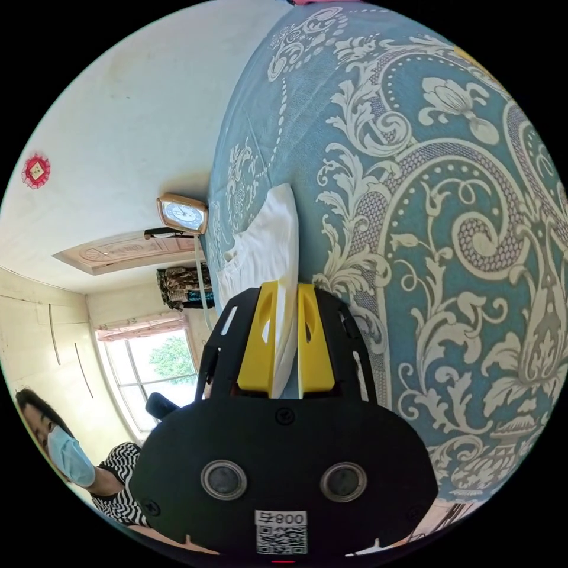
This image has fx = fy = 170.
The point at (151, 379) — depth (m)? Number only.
2.70
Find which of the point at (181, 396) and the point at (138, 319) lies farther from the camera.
point at (181, 396)
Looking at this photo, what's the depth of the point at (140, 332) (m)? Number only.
2.56
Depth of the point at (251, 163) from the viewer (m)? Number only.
0.30
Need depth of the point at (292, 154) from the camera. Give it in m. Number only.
0.18
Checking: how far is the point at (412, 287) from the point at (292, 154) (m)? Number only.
0.21
